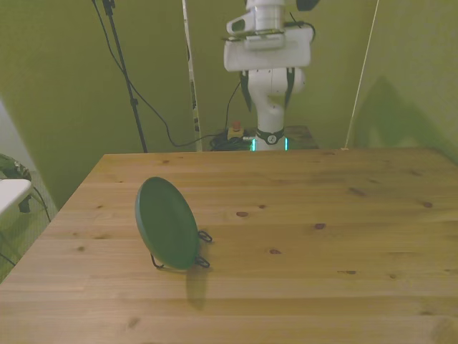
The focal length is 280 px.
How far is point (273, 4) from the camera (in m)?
0.573
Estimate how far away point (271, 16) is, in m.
0.580
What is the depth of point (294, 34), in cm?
60.6
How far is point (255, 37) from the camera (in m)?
0.624
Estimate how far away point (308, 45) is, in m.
0.609
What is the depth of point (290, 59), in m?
0.626
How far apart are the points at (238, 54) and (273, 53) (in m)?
0.079
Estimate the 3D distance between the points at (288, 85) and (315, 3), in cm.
20.2
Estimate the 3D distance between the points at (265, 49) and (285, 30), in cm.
5.8
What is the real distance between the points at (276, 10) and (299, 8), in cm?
11.6
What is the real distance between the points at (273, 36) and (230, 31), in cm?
9.4
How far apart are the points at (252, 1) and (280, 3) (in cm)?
5.8
